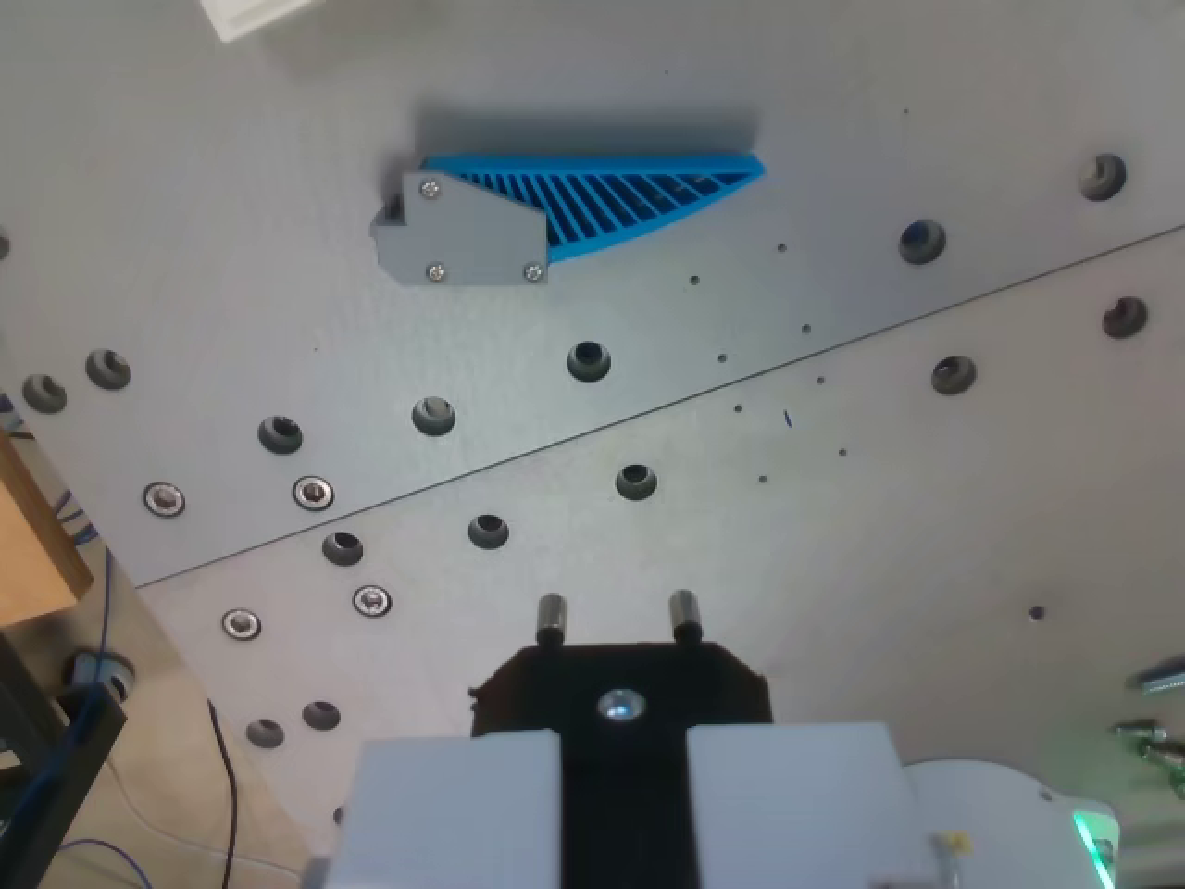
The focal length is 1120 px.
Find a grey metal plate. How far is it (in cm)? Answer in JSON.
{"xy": [195, 184], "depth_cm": 43.3}
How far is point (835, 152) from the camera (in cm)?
43.3
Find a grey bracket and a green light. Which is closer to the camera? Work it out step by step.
Grey bracket: pixel (454, 232), depth ≈ 40.2 cm
Green light: pixel (1084, 832), depth ≈ 58.8 cm
Compare the depths: 40.2 < 58.8
Closer to the camera: grey bracket
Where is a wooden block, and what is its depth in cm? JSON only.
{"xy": [43, 575], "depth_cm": 51.3}
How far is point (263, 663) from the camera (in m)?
0.537
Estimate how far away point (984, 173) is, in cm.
43.8
